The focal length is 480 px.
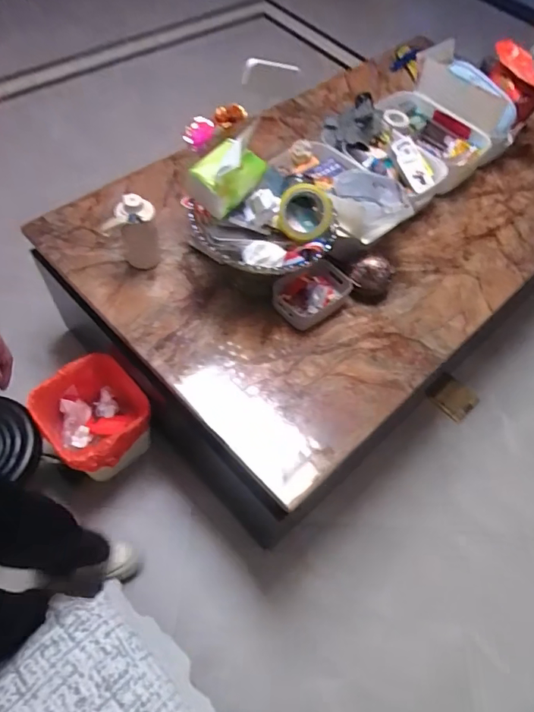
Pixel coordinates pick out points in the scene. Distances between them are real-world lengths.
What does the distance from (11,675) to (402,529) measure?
3.112ft

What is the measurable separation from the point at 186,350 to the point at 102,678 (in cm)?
59.2

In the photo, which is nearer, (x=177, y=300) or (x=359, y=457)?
(x=177, y=300)

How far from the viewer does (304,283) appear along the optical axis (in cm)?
106.4

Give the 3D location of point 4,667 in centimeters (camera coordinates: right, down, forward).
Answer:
(-39.4, 46.7, 70.0)

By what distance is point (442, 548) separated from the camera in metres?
1.260

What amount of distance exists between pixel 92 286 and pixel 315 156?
64.8 centimetres

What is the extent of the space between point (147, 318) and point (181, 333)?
0.291 feet

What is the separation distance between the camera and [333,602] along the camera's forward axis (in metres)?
1.146

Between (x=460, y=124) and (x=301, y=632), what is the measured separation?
143.0 centimetres

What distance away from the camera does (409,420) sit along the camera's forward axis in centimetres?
141.0

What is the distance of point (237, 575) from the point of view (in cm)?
117.7

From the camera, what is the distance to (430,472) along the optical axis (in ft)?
4.465

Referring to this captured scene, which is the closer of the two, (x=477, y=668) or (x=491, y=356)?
(x=477, y=668)

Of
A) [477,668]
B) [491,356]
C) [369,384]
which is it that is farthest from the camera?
[491,356]

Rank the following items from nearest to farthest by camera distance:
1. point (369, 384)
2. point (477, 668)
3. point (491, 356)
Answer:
point (369, 384) → point (477, 668) → point (491, 356)

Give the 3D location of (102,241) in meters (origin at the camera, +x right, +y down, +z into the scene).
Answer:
(-0.400, -0.278, 1.177)

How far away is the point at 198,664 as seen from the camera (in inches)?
41.51

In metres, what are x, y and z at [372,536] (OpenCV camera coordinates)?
(0.281, 0.483, 1.254)

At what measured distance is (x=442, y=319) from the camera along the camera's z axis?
1.108 metres

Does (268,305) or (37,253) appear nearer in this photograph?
(268,305)

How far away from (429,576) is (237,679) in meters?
0.542

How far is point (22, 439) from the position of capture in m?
1.157
